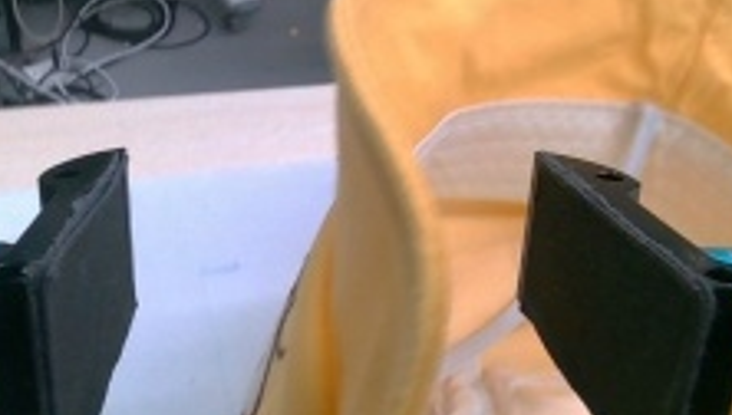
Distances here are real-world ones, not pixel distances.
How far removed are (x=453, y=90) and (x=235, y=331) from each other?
0.335 feet

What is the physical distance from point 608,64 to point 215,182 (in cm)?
14.1

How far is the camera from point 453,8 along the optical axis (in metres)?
0.170

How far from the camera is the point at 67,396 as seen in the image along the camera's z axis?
7.4cm

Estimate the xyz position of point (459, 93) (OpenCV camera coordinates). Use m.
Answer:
(0.022, -0.028, 0.177)

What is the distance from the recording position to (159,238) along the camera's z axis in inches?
9.49

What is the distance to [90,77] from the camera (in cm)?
129.7

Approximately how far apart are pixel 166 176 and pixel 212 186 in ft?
0.059

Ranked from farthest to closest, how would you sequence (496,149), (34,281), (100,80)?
1. (100,80)
2. (496,149)
3. (34,281)

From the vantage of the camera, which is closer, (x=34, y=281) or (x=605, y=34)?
(x=34, y=281)

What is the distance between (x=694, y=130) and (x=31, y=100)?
1226 millimetres

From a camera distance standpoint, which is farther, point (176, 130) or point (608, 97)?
point (176, 130)

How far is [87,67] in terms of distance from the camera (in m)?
1.316

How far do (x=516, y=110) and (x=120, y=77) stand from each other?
1.266m

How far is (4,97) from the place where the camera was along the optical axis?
120.4 cm

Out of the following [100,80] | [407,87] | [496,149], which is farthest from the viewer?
[100,80]

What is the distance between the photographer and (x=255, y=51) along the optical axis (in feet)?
4.794

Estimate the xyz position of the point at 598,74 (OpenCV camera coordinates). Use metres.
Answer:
(0.060, -0.035, 0.196)

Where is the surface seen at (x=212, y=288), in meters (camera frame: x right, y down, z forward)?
(-0.051, 0.026, 0.232)

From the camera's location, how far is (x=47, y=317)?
6.8cm

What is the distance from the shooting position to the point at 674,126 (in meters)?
0.202

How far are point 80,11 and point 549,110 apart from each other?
1439 millimetres
